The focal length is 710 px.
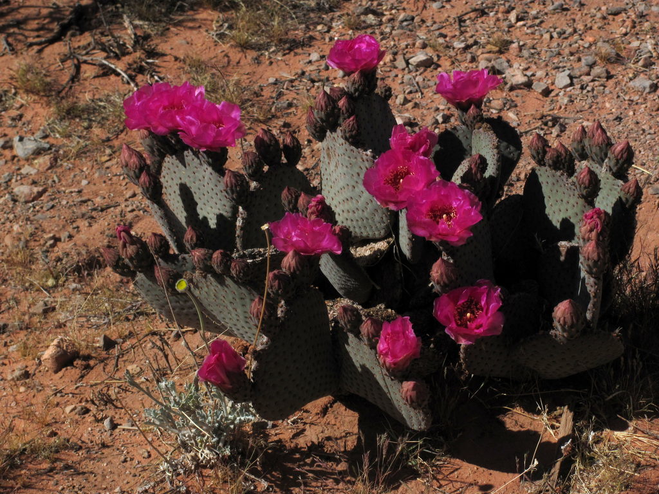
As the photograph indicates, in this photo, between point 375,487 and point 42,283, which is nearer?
point 375,487

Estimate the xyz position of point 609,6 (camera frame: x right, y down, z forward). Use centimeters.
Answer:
(206, -178, 525)

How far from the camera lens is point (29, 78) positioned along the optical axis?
17.3ft

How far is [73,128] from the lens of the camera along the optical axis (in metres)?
5.07

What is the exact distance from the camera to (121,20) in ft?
19.2

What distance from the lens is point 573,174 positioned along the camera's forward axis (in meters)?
2.85

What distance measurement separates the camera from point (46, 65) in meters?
5.55

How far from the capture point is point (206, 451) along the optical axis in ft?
9.00

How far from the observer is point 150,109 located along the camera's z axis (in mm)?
2764

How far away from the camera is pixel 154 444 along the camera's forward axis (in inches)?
118

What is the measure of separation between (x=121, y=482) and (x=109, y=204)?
215 cm

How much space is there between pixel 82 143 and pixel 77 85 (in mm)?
678

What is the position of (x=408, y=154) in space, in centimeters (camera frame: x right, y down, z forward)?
(28, -33, 252)

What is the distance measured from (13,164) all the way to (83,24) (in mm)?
1615

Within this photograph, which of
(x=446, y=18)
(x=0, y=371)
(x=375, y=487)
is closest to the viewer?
(x=375, y=487)

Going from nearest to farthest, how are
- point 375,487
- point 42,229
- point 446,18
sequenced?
point 375,487 → point 42,229 → point 446,18

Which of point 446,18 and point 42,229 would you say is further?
point 446,18

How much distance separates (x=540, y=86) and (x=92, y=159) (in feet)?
10.1

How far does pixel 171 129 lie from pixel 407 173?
942 millimetres

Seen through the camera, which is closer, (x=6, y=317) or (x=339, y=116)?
(x=339, y=116)

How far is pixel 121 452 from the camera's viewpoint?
2.99m

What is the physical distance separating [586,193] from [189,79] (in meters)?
3.42

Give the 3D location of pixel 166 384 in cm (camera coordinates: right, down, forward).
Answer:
(-63, 53, 276)
